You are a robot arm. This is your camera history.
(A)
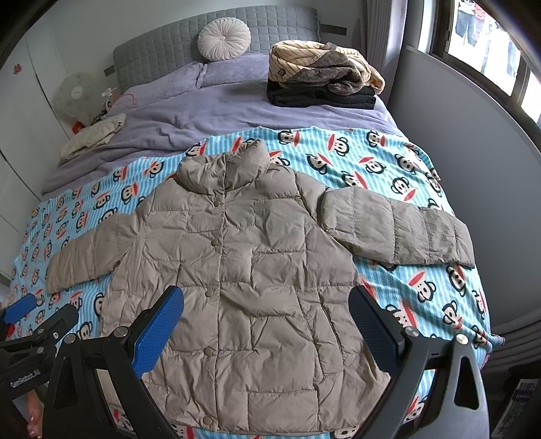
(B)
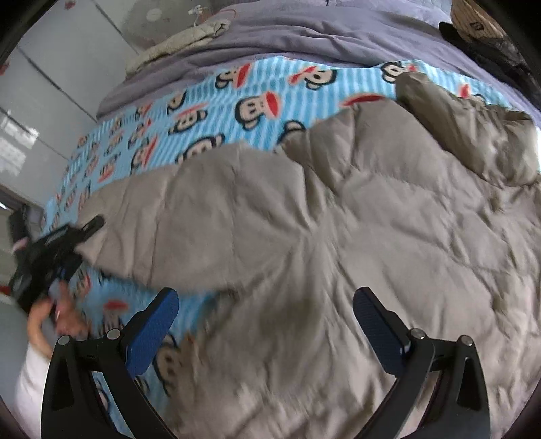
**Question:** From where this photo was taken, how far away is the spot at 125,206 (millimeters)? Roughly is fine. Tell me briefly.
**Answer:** It's 242 millimeters away.

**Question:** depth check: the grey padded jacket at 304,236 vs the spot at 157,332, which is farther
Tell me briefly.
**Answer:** I think the grey padded jacket at 304,236.

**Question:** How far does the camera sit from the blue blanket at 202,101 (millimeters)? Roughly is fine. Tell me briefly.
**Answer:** Maybe 307 millimeters.

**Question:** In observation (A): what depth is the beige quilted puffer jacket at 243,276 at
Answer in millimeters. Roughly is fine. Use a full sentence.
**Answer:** The beige quilted puffer jacket at 243,276 sits about 346 millimeters away.

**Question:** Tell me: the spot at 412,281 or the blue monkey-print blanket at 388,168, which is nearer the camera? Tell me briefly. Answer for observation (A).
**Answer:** The spot at 412,281 is the nearer one.

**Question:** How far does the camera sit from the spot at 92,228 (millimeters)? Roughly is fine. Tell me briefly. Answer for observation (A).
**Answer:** It's roughly 447 millimeters from the lens.

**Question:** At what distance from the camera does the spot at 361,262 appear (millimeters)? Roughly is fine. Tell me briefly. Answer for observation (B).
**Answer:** 139 millimeters from the camera.

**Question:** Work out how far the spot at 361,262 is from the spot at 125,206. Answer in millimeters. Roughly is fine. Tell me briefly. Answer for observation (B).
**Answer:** I'd say 291 millimeters.

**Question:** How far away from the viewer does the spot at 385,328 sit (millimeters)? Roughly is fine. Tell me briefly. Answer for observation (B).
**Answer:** 70 millimeters, roughly.

